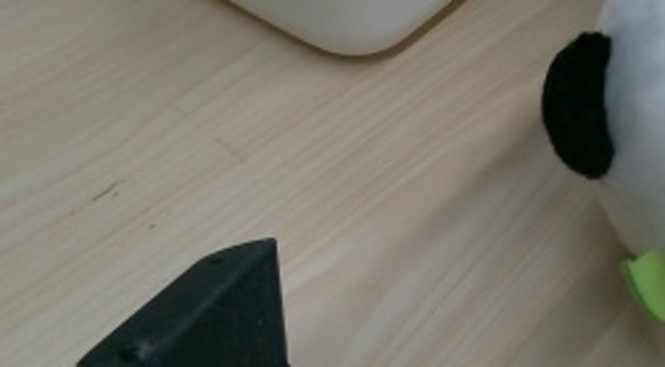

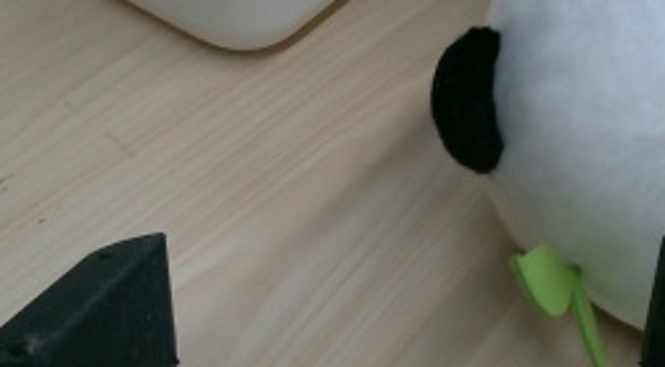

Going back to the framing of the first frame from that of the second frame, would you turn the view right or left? left
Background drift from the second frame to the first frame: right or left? right
